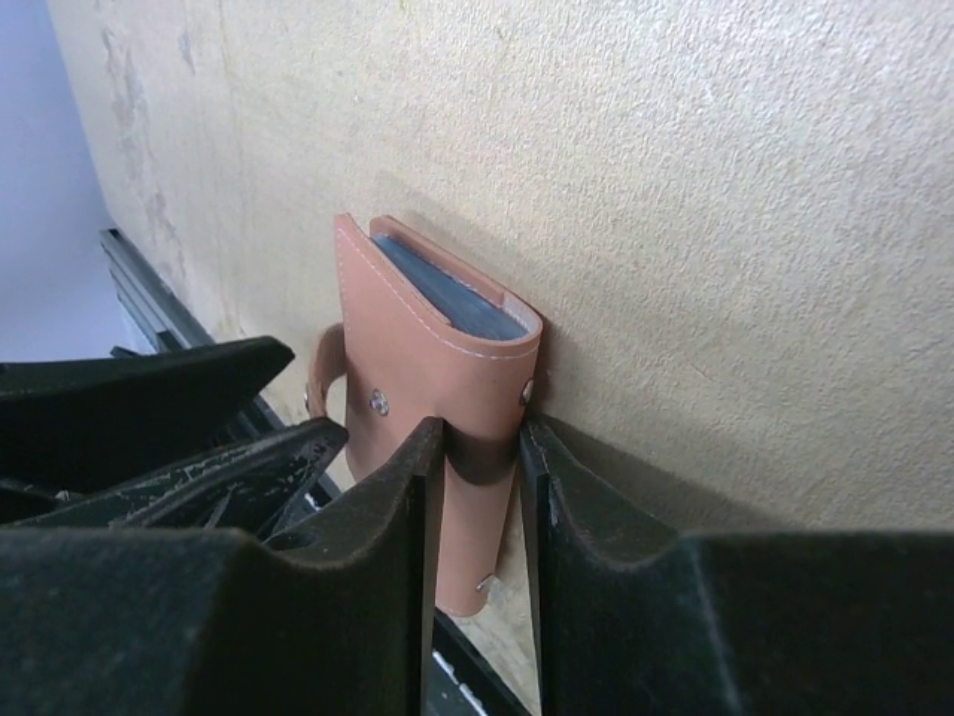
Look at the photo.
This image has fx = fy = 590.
What is the Euclidean distance from the gripper fingertips to the card holder at (433, 339)?
1) 3cm
2) 9cm
3) 16cm
4) 5cm
Answer: 1
